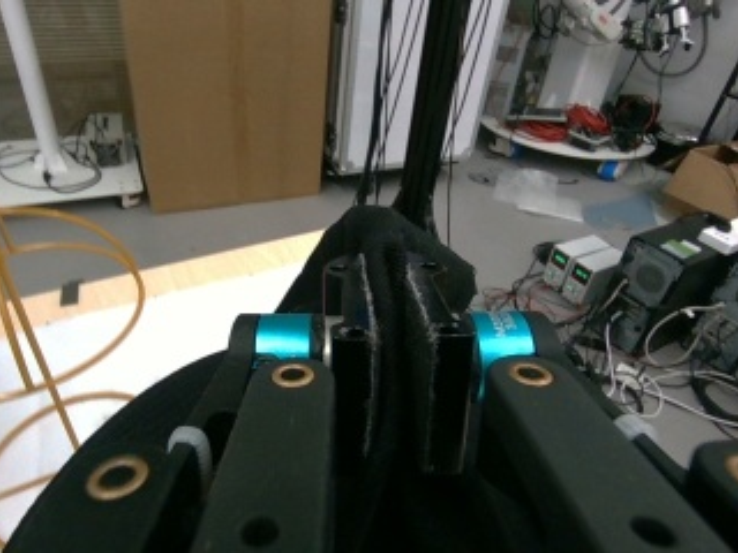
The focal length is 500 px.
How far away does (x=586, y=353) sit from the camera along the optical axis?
1.64m

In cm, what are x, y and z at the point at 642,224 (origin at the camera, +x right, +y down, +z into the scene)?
(125.2, -23.9, 241.4)

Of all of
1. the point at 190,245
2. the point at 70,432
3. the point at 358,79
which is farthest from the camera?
the point at 358,79

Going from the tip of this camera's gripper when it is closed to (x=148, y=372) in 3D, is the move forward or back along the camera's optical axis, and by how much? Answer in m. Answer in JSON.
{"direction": "forward", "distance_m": 0.399}

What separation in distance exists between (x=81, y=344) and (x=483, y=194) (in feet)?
7.33

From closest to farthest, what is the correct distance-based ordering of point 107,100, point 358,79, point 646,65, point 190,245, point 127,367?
point 127,367, point 190,245, point 358,79, point 107,100, point 646,65

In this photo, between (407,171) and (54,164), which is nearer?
(407,171)

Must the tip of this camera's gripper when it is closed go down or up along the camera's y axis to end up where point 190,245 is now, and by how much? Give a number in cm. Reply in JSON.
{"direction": "up", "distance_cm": 12.6}

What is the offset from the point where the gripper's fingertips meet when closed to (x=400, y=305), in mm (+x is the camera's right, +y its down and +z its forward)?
(7, -3, -11)

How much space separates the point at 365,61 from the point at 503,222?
930 mm

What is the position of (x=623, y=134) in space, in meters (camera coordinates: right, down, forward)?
(1.402, -0.786, 2.890)

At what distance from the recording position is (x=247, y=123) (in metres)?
1.96

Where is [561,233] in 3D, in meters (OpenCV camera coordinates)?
(0.835, -0.187, 2.266)

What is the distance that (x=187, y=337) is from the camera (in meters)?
0.56

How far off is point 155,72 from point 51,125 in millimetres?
605

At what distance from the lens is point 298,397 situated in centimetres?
6.4

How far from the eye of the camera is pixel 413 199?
5.263ft

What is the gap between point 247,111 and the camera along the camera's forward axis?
1.93m

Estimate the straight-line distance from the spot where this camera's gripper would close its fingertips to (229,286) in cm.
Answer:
56.2

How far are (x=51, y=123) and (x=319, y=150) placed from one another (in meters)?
1.11

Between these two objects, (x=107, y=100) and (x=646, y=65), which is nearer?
(x=107, y=100)

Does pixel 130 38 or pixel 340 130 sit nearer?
pixel 130 38

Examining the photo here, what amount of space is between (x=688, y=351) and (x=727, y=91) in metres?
1.83

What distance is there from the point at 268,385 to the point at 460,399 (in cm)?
3.1

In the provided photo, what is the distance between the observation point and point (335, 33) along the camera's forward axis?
1.98 metres

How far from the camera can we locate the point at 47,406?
0.46 metres

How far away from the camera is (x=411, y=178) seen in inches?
61.93
